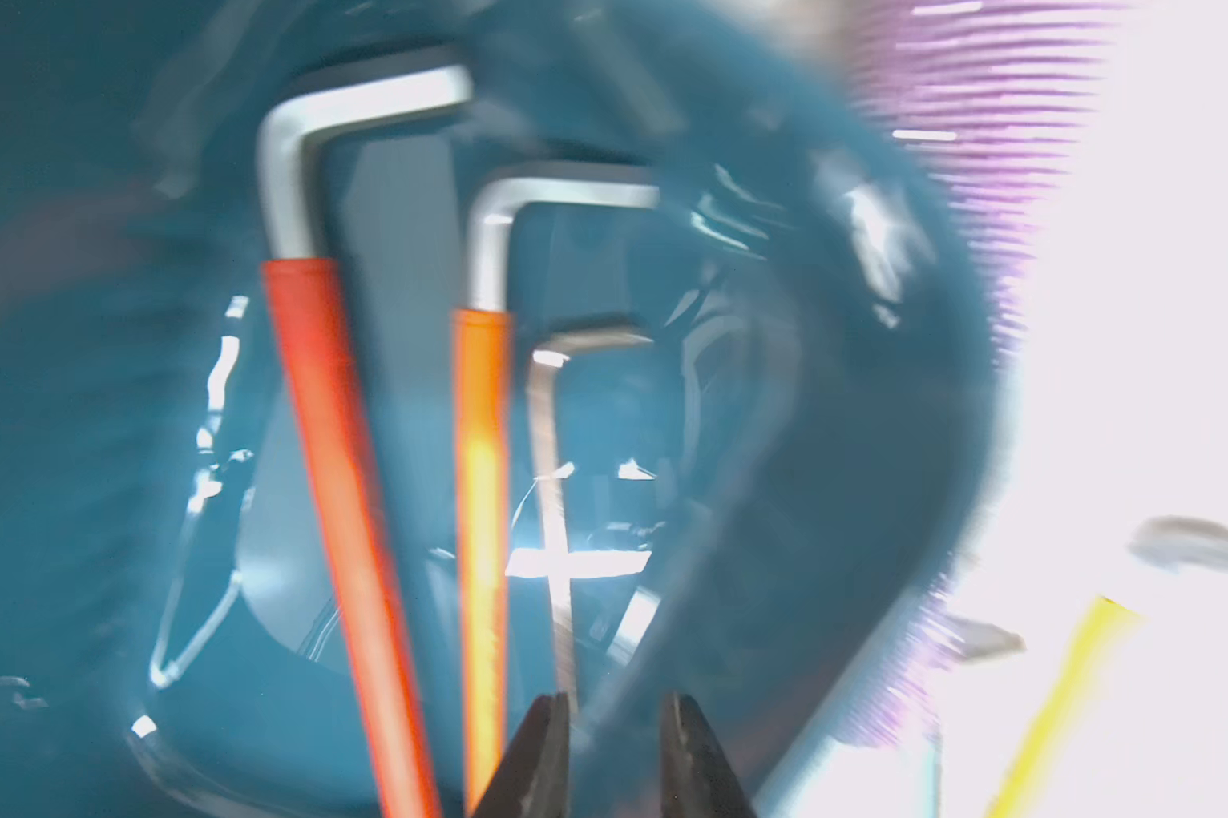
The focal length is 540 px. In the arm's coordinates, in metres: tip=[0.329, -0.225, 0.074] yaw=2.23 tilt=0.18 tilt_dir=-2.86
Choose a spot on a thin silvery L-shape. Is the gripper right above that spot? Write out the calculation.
Thin silvery L-shape: at (547, 438)
Going straight down, the gripper lands at: (610, 520)
Gap right in the picture ≈ -0.016 m
Gap up in the picture ≈ 0.024 m
Picture right, in the arm's axes = (cos(yaw), sin(yaw)) = (cos(2.23), sin(2.23)) = (-0.612, 0.790)
Picture up, in the arm's axes = (-sin(yaw), cos(yaw)) = (-0.790, -0.612)
Move = gap right · picture right + gap up · picture up = -0.016 · (-0.612, 0.790) + 0.024 · (-0.790, -0.612) = (-0.009, -0.027) m
Target = tip + move = (0.329, -0.225) + (-0.009, -0.027) = (0.320, -0.252) m
Distance to move = √((-0.009)² + (-0.027)²) = 0.028 m
Lined up (within 0.02 m)? 0.028 ≥ 0.02, so no
